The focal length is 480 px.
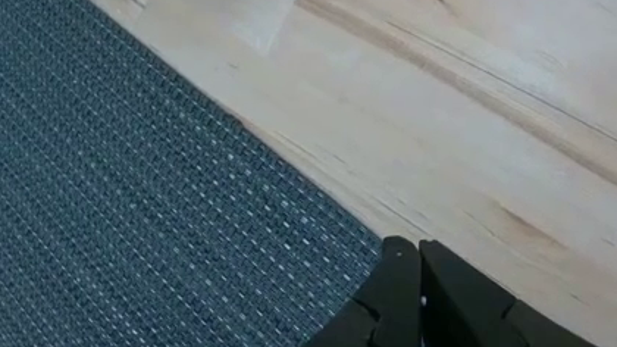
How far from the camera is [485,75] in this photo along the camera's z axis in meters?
0.150

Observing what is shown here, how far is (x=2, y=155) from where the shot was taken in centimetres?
26.8

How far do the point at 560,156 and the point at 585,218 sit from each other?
0.020 metres

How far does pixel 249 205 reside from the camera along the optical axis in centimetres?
19.3

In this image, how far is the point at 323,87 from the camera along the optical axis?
179 mm

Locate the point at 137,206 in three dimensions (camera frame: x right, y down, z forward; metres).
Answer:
(-0.074, 0.015, 0.221)

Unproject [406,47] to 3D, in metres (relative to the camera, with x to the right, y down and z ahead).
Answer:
(0.034, -0.044, 0.164)

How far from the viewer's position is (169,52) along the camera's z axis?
0.216 meters

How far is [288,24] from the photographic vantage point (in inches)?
7.37

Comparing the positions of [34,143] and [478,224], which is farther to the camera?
[34,143]

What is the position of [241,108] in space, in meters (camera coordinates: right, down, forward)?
(-0.026, -0.026, 0.196)

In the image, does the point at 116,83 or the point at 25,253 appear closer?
the point at 116,83

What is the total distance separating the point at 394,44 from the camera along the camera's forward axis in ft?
0.544

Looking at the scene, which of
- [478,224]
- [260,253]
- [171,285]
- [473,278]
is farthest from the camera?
[171,285]

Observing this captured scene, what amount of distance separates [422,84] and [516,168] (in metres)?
0.043

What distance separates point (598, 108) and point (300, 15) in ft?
0.365

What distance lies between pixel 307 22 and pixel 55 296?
0.584ft

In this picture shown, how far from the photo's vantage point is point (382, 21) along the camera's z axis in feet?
0.552

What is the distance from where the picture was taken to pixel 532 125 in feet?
0.468

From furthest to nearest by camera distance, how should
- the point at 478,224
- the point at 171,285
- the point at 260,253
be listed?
1. the point at 171,285
2. the point at 260,253
3. the point at 478,224

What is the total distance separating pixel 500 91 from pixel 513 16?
0.025 metres

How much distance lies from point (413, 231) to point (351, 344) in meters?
0.104

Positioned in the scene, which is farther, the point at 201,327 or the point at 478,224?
the point at 201,327
